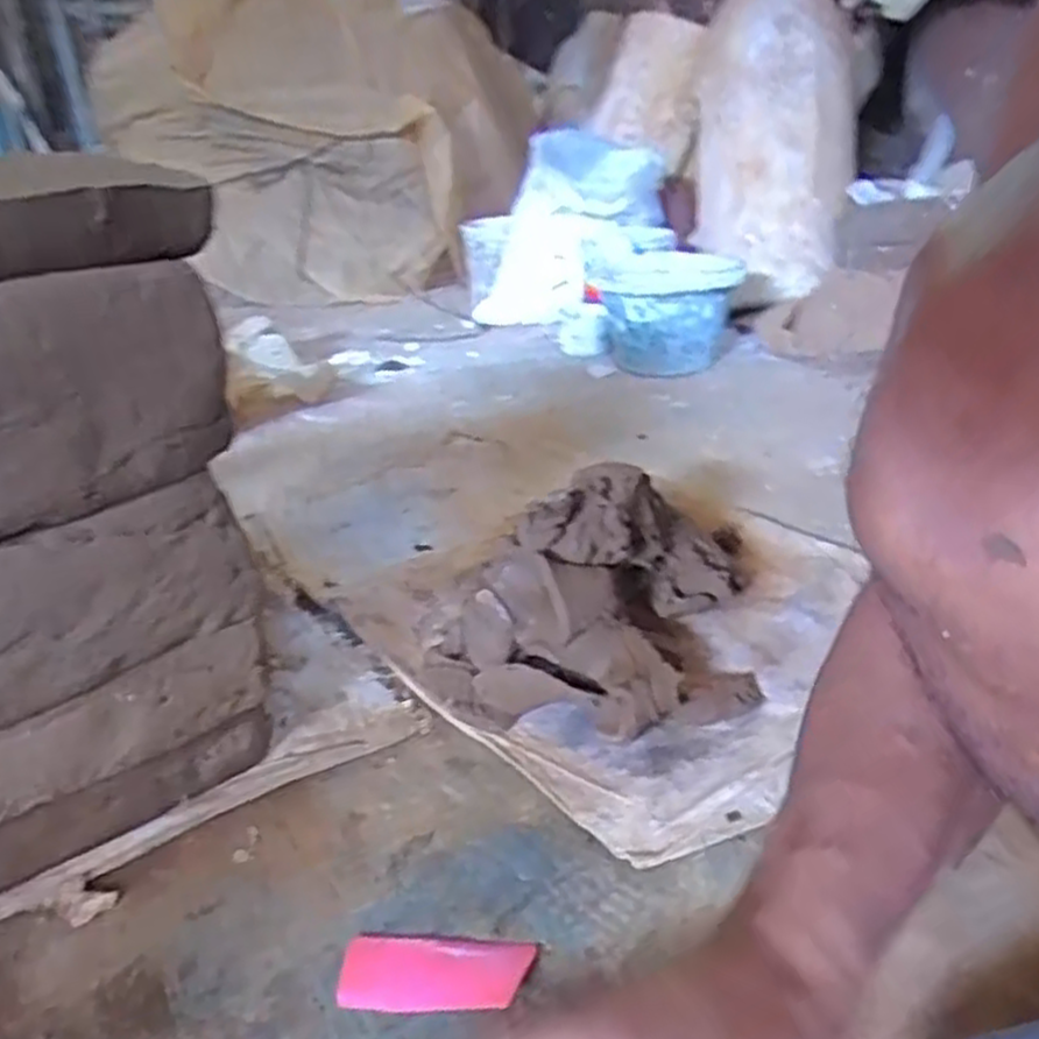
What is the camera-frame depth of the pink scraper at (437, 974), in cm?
51.4
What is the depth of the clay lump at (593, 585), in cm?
74.4
